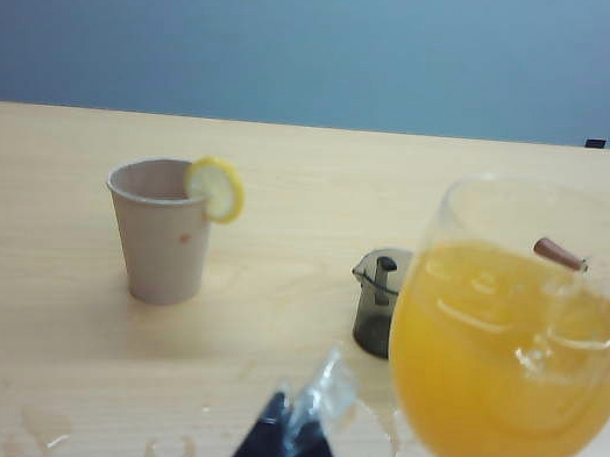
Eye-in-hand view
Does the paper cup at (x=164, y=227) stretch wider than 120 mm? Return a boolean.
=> false
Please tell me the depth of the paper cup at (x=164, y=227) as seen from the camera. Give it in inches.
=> approx. 14.2 in
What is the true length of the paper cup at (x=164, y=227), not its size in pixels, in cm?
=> approx. 10.9 cm
